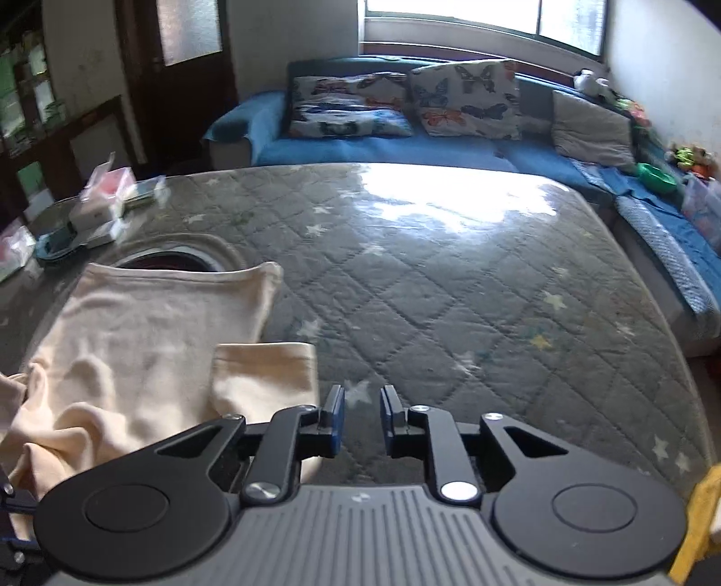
[request] Say the depth of pixel (320, 256). In meters, please.
[reply] I'd say 0.333 meters.
[request] Say the depth of pixel (465, 39). In meters, please.
[reply] I'd say 1.701 meters.
[request] Say the depth of pixel (276, 352). In meters, please.
[reply] I'd say 0.209 meters.
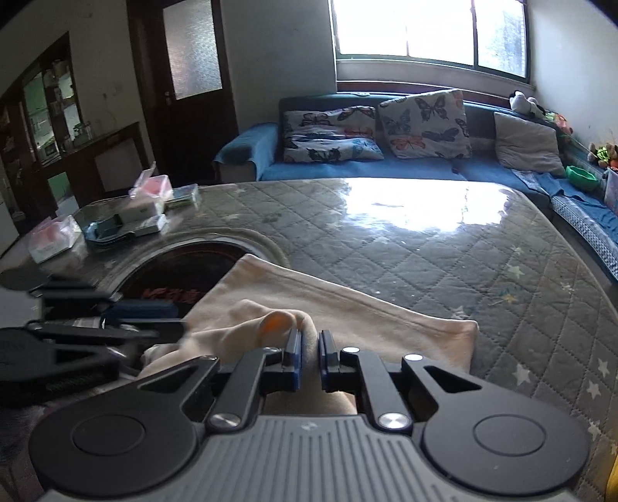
[request] Say the depth of pixel (331, 70). In meters, please.
[reply] I'd say 1.657 meters.
[request] Say the depth of pixel (427, 409). In meters, please.
[reply] I'd say 0.064 meters.
[request] Say the depth of pixel (276, 27). In meters, please.
[reply] I'd say 1.462 meters.
